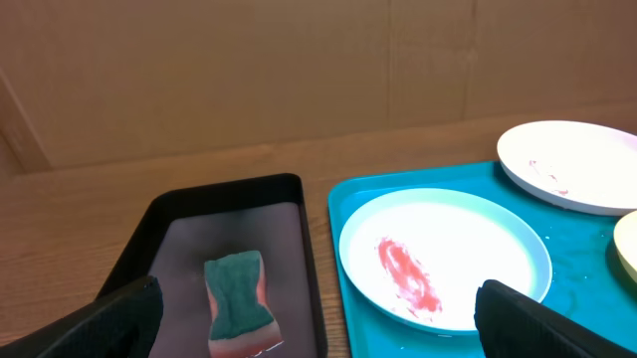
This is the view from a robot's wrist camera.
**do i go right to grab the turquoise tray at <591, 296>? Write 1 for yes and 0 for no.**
1

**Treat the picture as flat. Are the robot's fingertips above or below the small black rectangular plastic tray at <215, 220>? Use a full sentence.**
In the picture, the robot's fingertips are below the small black rectangular plastic tray at <215, 220>.

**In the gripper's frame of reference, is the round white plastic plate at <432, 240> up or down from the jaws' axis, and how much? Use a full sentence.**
The gripper's vertical error to the round white plastic plate at <432, 240>, expressed in its own frame, is 0.132 meters down.

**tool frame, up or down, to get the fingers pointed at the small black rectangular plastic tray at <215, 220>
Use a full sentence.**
In the gripper's frame, pointing straight at the small black rectangular plastic tray at <215, 220> requires the gripper to move down.

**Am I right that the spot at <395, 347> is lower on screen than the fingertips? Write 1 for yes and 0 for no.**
1.

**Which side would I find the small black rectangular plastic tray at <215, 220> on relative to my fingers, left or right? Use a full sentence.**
In this image, the small black rectangular plastic tray at <215, 220> sits on the gripper's left.

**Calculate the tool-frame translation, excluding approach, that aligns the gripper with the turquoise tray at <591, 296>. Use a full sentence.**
To center the turquoise tray at <591, 296> on the tool axis, the gripper moves 0.225 meters to the right and 0.131 meters down.

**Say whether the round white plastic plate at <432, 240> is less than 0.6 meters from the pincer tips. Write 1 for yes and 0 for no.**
1

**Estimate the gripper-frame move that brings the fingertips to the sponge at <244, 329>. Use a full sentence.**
The TCP reaches the sponge at <244, 329> after a tool-frame translation of 0.056 meters to the left, 0.135 meters down and 0.097 meters forward.

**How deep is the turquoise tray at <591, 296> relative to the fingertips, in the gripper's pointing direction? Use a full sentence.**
In the pointing direction, the distance still to close between the jaws and the turquoise tray at <591, 296> is 0.125 meters.

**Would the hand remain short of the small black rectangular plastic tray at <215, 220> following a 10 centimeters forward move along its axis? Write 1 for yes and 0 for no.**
1

